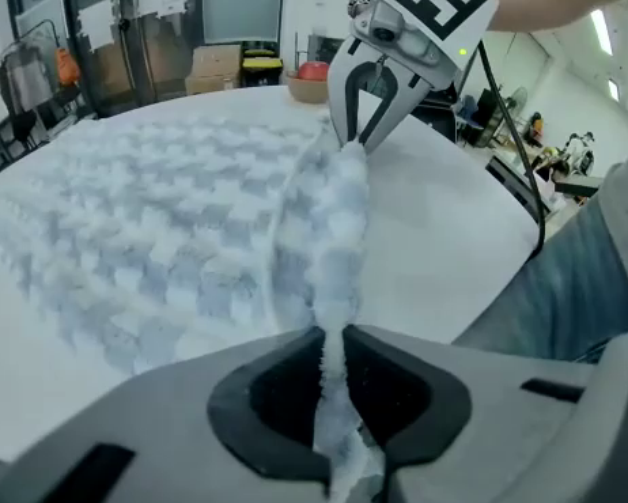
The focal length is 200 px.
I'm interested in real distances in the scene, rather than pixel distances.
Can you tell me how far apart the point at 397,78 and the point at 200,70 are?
94.15 inches

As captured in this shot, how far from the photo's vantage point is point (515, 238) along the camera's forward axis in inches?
7.86

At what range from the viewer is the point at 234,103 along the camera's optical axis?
0.342 m

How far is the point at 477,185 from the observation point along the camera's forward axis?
255 mm

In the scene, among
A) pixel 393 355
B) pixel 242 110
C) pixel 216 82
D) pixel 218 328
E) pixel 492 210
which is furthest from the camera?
pixel 216 82

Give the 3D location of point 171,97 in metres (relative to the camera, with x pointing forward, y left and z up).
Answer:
(1.959, 1.921, 1.950)

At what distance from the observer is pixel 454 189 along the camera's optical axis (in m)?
0.242

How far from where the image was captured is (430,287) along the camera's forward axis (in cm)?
15.8

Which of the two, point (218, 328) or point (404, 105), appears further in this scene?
point (404, 105)

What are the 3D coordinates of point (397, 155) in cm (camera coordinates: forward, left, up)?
(27.3, -12.6, 14.3)

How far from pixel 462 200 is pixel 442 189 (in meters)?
0.032

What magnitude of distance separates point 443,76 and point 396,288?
20.2 centimetres

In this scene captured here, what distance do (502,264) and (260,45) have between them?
124.08 inches

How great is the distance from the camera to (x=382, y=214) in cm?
20.3

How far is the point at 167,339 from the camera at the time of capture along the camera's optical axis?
9.3 cm

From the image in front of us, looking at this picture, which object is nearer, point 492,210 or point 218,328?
point 218,328

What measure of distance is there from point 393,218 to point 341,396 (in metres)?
0.168

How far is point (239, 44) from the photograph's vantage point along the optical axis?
169.9 cm

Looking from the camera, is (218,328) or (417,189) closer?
(218,328)

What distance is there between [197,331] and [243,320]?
25 millimetres

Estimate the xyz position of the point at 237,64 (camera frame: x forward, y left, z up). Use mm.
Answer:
(1529, 826, 1867)

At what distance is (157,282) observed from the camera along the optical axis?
0.343ft

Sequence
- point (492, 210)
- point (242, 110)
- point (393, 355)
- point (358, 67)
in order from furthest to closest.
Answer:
point (242, 110), point (492, 210), point (358, 67), point (393, 355)
